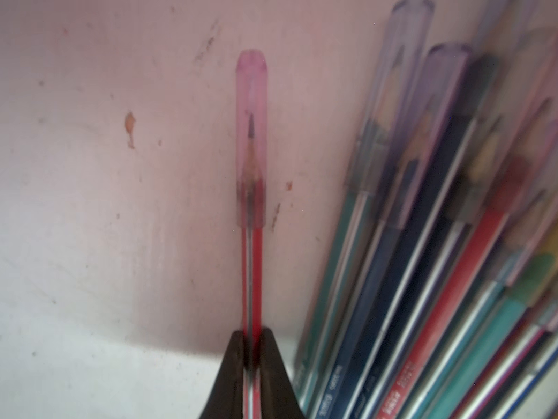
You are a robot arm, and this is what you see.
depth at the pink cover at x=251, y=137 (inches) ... 2.9
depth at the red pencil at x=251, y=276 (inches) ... 3.4
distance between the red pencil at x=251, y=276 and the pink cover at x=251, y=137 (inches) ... 1.8
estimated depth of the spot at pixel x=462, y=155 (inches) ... 3.1
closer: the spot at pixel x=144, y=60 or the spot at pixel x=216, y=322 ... spot at pixel x=144, y=60
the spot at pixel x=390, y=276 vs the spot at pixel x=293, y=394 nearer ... spot at pixel x=293, y=394
